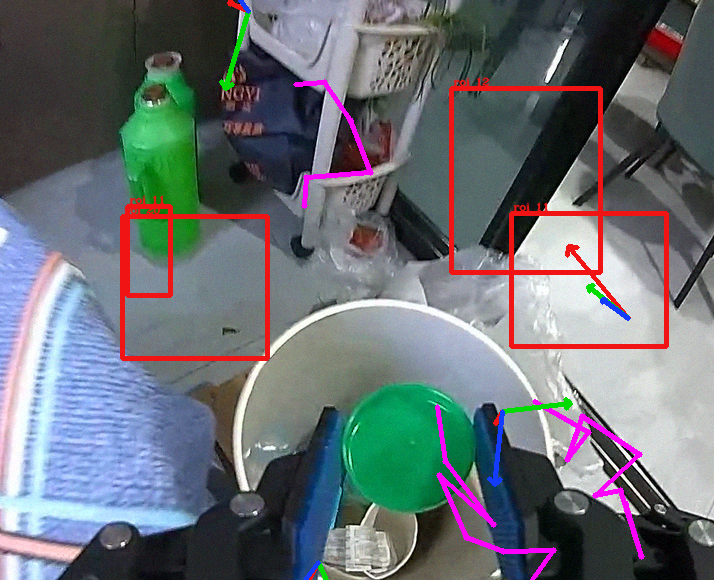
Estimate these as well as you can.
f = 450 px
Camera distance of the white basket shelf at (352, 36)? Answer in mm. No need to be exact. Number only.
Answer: 564
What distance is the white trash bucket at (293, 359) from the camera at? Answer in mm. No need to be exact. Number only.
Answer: 299
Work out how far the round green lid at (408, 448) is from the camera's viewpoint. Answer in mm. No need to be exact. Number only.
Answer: 125
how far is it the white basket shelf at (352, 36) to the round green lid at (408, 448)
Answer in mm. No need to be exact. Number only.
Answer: 596
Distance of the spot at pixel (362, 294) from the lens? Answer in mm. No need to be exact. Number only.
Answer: 913
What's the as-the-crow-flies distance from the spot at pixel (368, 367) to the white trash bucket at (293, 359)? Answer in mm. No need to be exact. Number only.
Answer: 84
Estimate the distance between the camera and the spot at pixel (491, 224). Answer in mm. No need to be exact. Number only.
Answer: 809
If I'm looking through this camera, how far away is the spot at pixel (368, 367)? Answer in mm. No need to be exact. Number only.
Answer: 363
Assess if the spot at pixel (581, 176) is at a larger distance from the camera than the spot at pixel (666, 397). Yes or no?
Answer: yes
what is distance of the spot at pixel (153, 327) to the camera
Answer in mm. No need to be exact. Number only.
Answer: 797
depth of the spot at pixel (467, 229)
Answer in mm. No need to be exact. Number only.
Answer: 899
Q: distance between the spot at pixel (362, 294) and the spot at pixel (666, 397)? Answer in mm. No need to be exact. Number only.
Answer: 806
